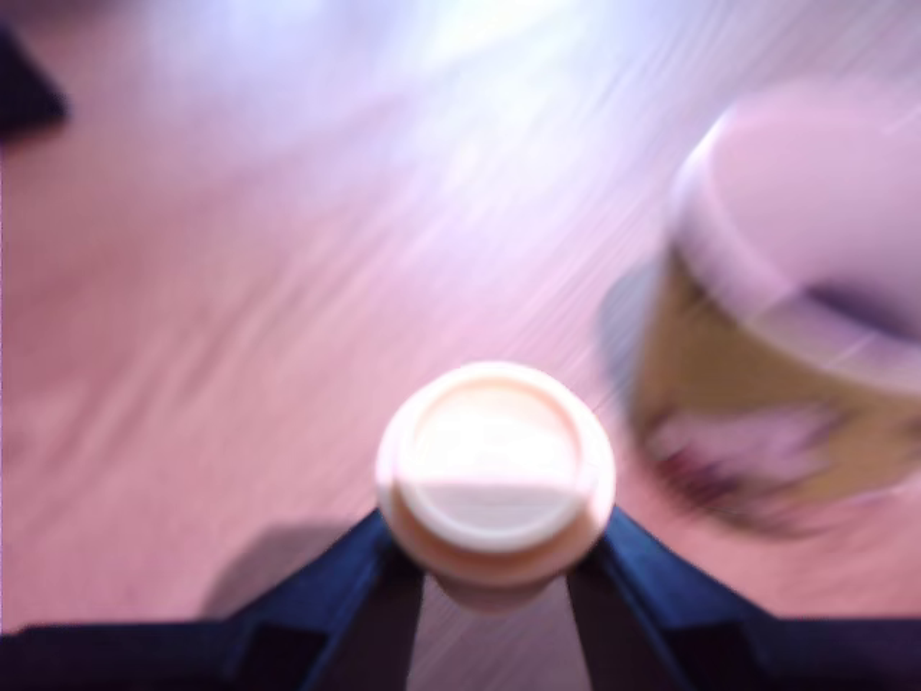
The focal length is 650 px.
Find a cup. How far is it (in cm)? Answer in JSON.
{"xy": [497, 461], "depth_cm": 9.1}
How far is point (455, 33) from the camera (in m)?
0.338
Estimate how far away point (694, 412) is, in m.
0.148
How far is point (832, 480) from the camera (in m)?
0.139
